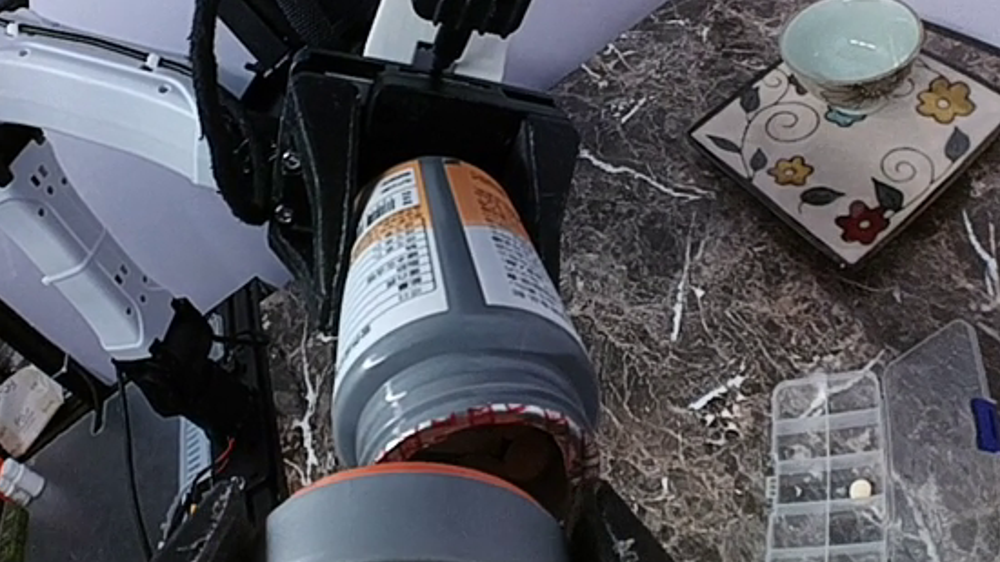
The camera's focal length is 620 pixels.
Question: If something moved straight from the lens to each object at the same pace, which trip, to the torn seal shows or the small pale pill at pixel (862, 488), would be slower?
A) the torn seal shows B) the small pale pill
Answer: B)

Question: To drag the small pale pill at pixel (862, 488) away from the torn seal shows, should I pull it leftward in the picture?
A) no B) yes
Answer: A)

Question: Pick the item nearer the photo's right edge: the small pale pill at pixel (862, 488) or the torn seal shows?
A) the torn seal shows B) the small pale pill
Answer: B)

